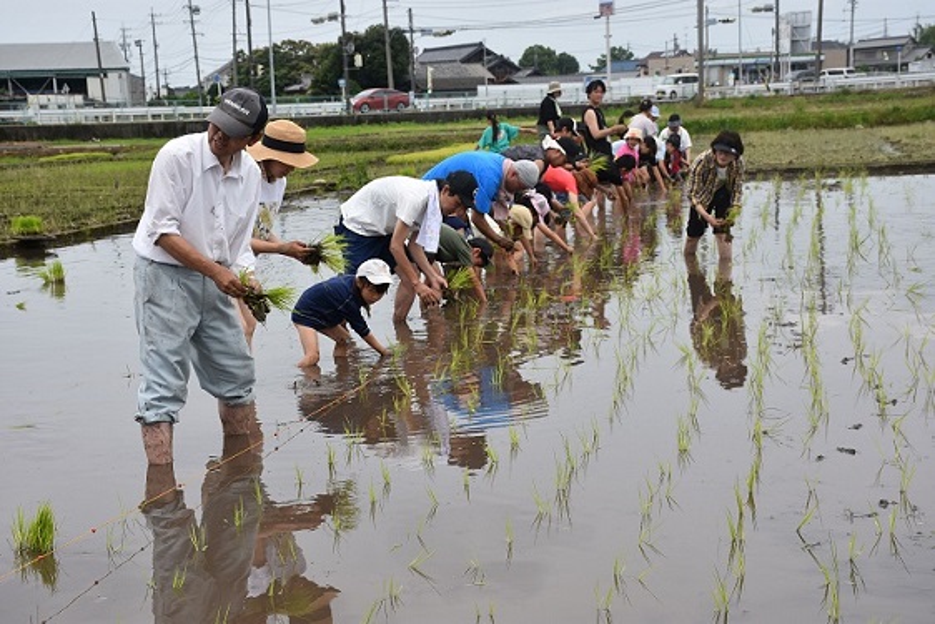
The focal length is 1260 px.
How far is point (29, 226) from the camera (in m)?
13.016
